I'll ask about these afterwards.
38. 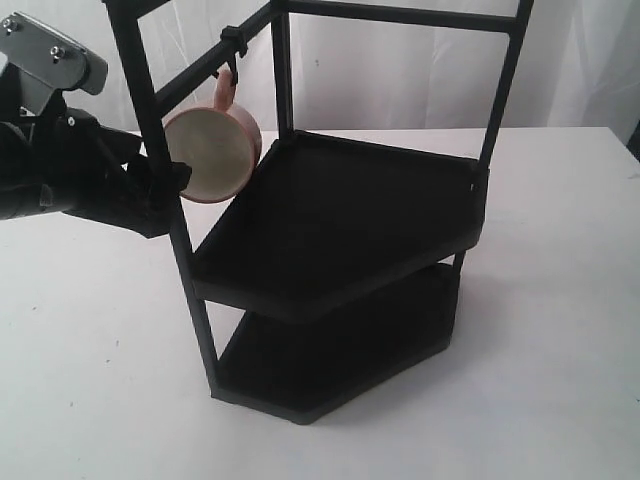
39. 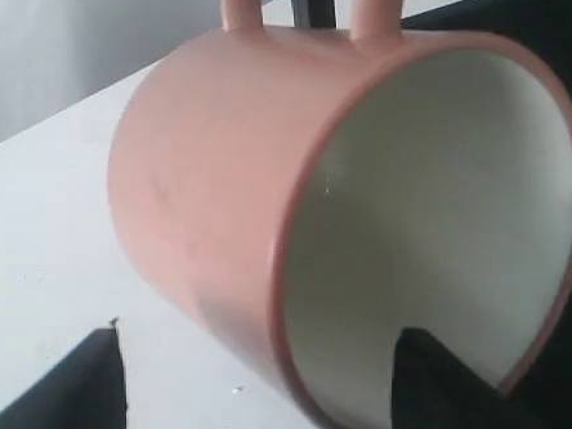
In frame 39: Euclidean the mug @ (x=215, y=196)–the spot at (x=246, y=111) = 1.7 centimetres
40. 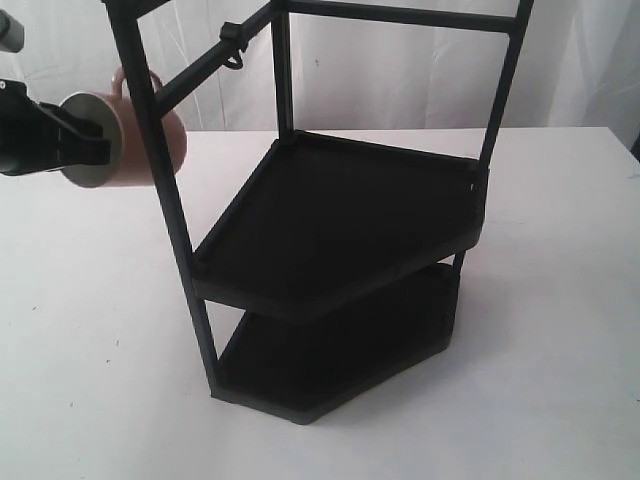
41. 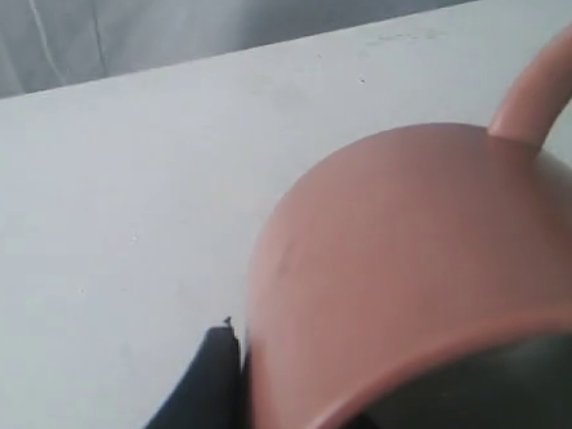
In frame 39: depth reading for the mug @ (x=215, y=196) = 11.5 centimetres
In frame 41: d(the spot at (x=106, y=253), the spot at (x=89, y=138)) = 11.5 centimetres
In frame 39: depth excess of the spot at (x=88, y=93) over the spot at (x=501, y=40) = 53.0 centimetres
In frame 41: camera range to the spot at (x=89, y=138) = 47.9 centimetres
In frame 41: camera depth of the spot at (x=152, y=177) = 45.4 centimetres
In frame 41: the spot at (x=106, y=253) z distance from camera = 40.8 centimetres
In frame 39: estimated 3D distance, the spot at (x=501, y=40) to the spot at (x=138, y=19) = 57.8 centimetres
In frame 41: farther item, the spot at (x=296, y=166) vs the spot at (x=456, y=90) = The spot at (x=456, y=90)
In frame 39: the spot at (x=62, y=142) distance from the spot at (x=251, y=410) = 31.0 centimetres
